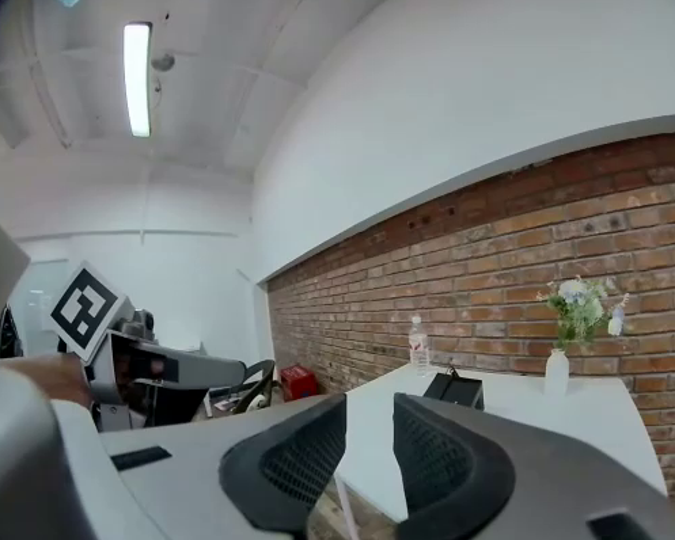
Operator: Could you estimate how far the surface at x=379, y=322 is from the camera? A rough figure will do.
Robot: 1.0 m
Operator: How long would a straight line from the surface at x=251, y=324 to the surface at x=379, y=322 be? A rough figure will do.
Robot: 2.1 m
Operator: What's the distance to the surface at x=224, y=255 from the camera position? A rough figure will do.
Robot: 2.7 m
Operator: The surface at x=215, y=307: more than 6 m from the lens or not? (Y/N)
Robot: N
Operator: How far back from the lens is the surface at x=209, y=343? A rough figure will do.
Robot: 2.3 m
